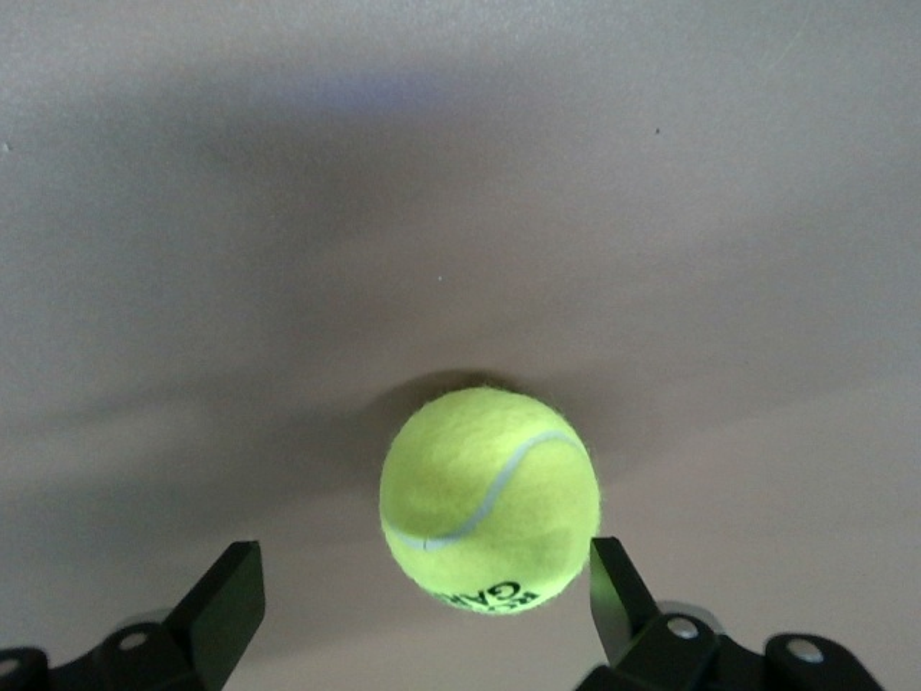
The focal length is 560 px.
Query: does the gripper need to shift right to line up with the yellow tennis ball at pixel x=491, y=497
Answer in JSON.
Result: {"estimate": true}
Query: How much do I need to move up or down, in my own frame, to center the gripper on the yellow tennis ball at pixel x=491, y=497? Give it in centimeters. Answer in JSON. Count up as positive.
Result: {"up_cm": 2}
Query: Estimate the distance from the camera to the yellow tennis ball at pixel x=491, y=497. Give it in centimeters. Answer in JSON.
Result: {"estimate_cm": 15}
